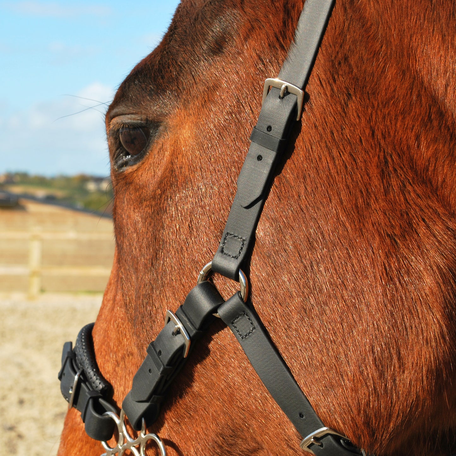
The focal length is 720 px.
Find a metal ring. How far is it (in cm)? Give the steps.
Position in the image: (241, 280)
Opposite edges: (200, 270), (248, 288)
Apparent size = √((248 - 200)² + (288 - 270)²) = 51 px
Physical size ≈ 3.9 cm
Depth = focal length · physical size / apparent size = 720 · 3.9 / 51 = 55.1 cm
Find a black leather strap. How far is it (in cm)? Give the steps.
Position in the image: (169, 355)
Opposite edges: (130, 422), (212, 284)
Apparent size = √((212 - 130)² + (422 - 284)²) = 161 px
Physical size ≈ 12.9 cm
Depth = focal length · physical size / apparent size = 720 · 12.9 / 161 = 57.7 cm
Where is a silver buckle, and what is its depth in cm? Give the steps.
Position in the image: (179, 330)
Opposite edges: (168, 310), (188, 354)
Apparent size = √((188 - 168)² + (354 - 310)²) = 48 px
Physical size ≈ 3.8 cm
Depth = focal length · physical size / apparent size = 720 · 3.8 / 48 = 57.0 cm
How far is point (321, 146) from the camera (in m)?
0.549
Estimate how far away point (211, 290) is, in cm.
56.4
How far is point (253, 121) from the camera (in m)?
0.562
